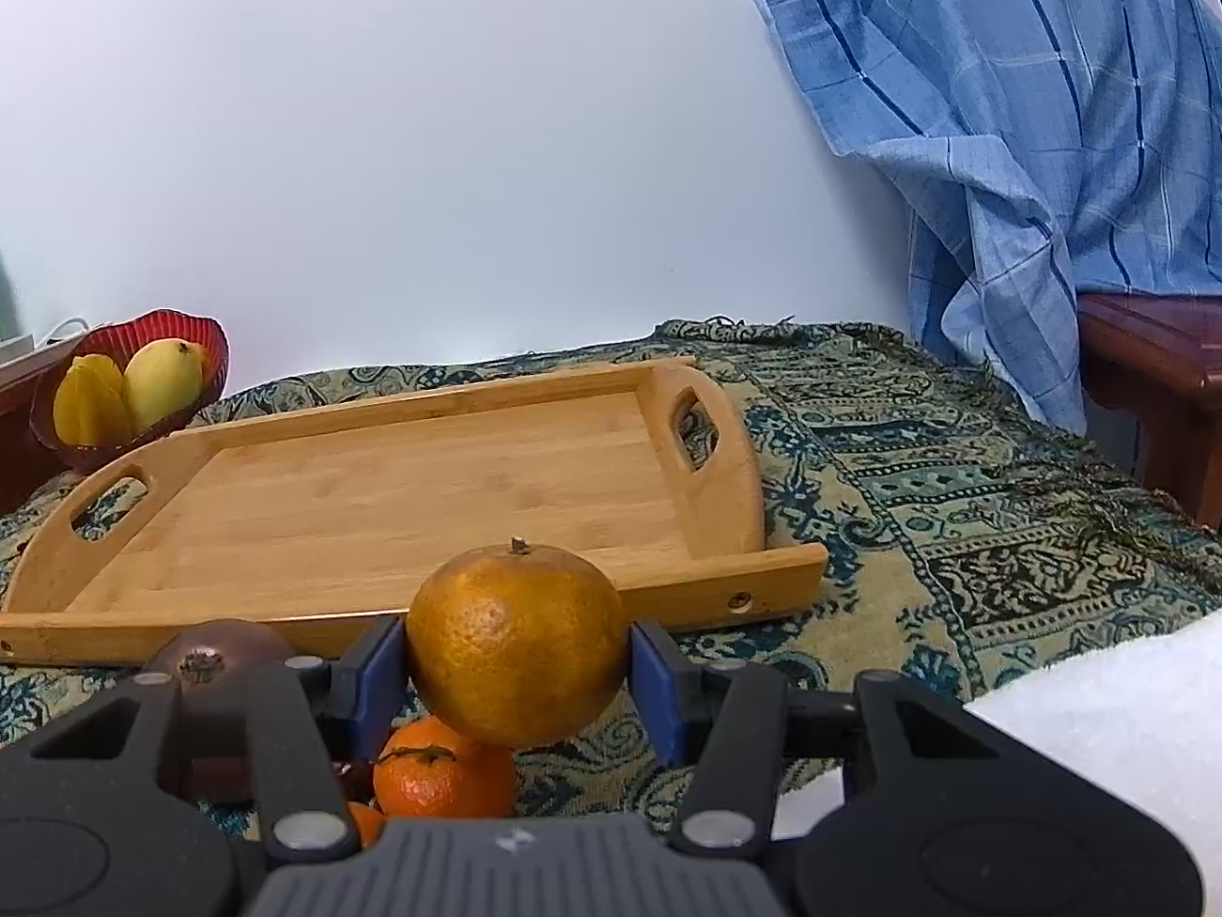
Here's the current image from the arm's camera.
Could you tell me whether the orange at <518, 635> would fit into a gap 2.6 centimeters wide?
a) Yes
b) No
b)
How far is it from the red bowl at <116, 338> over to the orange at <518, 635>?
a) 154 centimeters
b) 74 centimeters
b)
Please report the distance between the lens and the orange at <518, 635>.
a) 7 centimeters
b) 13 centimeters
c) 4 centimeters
b)
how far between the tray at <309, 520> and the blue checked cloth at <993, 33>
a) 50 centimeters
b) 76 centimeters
b)
